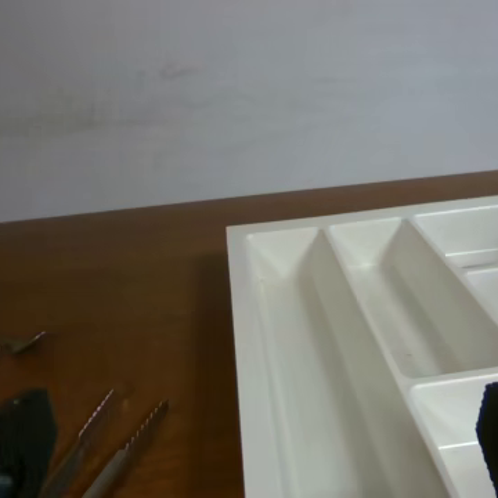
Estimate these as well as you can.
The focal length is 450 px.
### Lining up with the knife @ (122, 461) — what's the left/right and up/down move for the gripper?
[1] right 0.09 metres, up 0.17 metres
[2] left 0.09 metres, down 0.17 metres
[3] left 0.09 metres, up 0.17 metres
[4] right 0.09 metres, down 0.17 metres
2

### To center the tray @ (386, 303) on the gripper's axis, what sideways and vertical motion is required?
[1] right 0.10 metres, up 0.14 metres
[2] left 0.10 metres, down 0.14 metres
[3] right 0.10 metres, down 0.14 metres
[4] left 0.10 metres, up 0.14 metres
3

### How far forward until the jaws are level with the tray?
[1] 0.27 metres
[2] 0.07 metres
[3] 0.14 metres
1

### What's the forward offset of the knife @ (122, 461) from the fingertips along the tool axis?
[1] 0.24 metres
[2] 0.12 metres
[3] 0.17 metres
2

